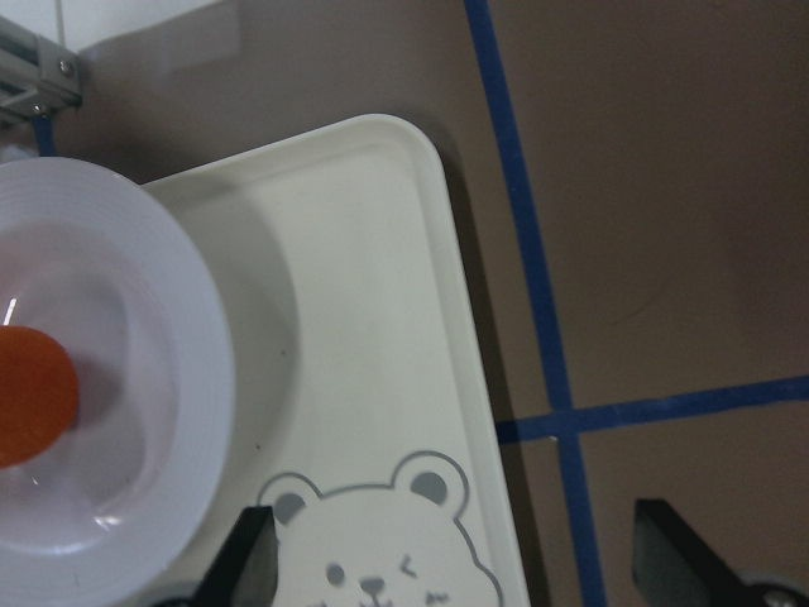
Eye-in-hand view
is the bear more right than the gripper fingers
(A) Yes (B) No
B
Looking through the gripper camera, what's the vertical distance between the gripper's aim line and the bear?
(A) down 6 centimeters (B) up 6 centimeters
A
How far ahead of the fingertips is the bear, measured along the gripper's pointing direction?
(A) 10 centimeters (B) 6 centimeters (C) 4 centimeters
A
